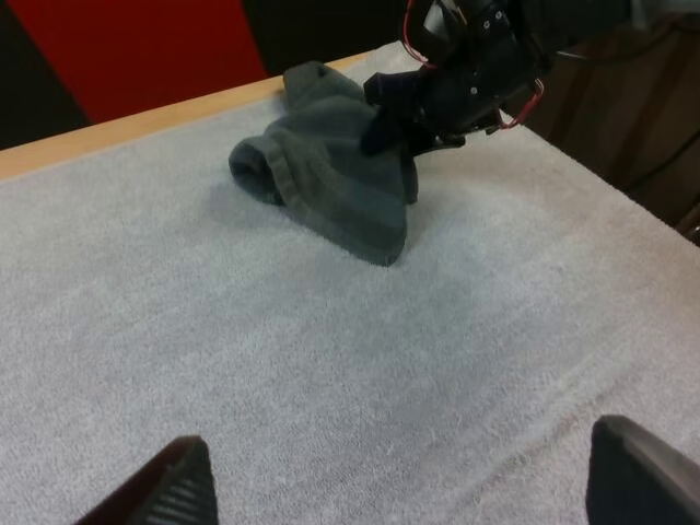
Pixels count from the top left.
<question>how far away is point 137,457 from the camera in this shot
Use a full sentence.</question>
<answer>The camera is separated from point 137,457 by 0.407 m.</answer>
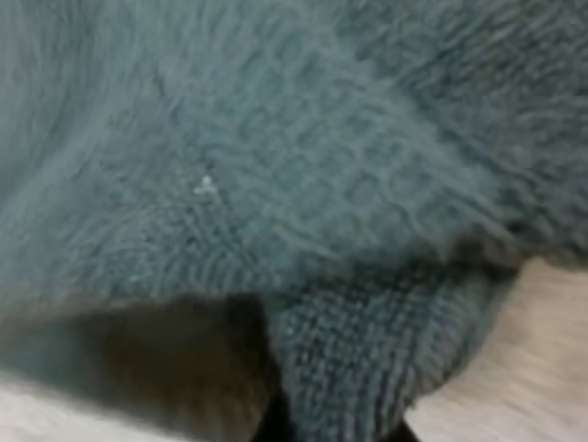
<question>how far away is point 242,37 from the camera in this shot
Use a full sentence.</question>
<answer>The camera is separated from point 242,37 by 0.136 m.</answer>
